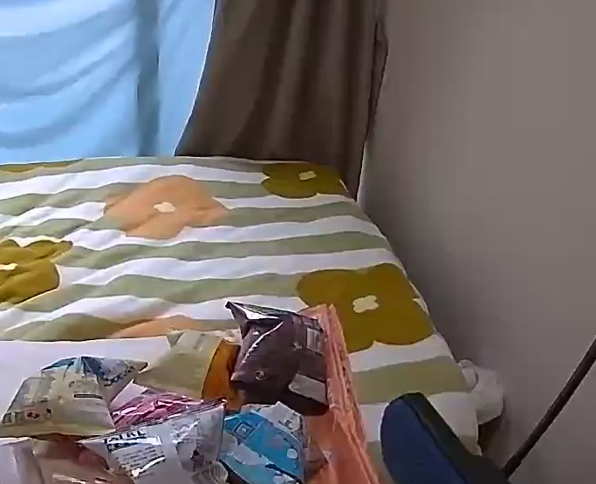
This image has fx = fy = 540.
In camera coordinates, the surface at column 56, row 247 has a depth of 105.4 cm.
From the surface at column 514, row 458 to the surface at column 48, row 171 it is 125.5 cm.
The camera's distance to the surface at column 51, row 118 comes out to 156.9 cm.
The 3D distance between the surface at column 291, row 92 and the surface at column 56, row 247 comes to 85.2 cm.
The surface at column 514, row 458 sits 68.6 cm from the camera.
